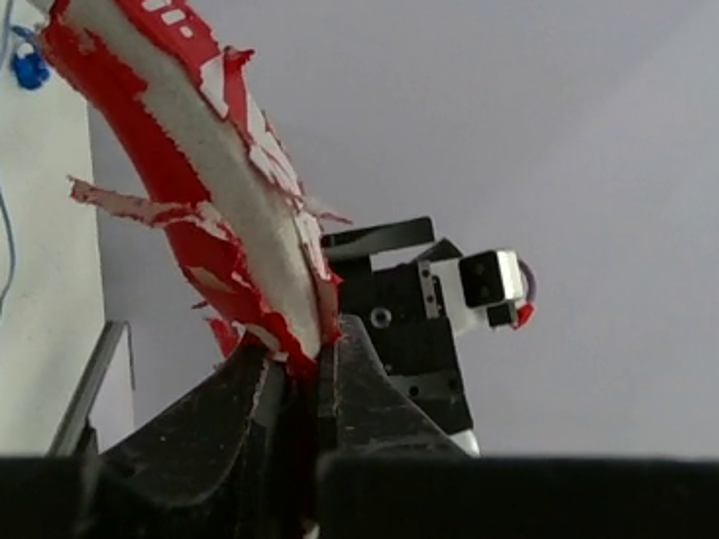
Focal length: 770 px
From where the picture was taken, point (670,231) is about 942 mm away.
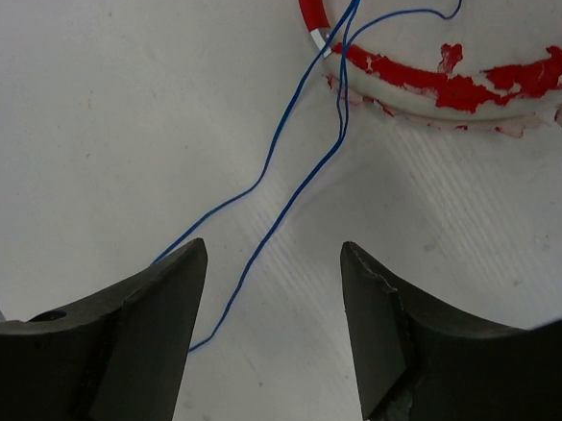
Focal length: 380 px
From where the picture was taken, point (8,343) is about 46 mm away.
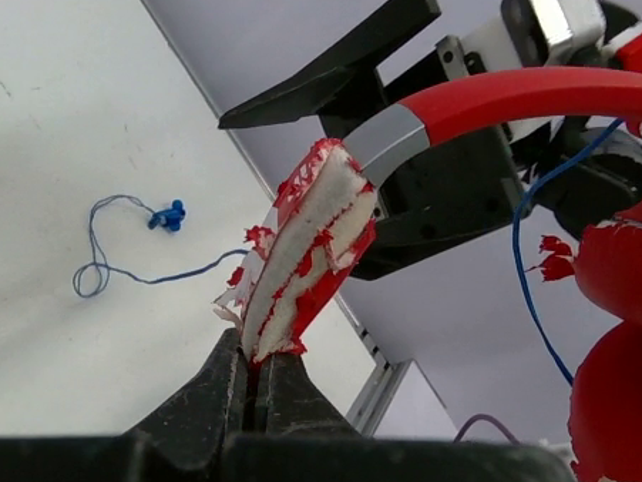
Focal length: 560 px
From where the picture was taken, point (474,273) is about 757 mm away.
